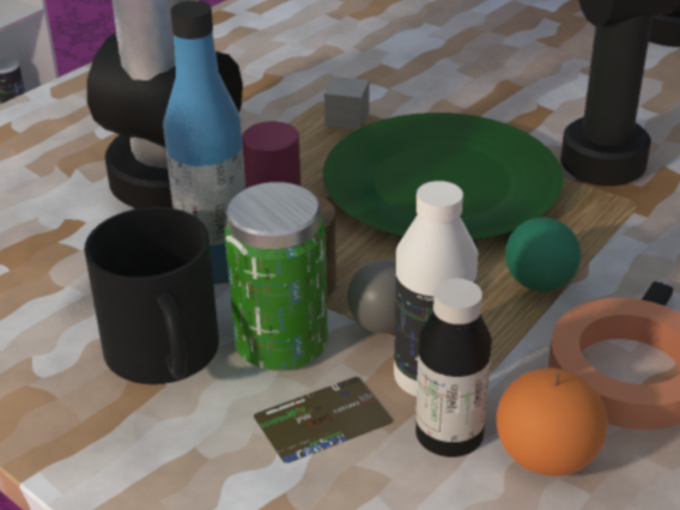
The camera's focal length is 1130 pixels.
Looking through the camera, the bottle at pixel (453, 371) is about 731 mm away.
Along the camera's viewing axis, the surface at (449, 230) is 750 mm out.
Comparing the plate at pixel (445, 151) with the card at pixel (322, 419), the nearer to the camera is the card.
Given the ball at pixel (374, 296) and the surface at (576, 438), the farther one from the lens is the ball at pixel (374, 296).
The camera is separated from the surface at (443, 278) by 756 mm.
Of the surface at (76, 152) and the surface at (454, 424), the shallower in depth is the surface at (454, 424).
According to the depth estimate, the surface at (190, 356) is 834 mm from the camera.
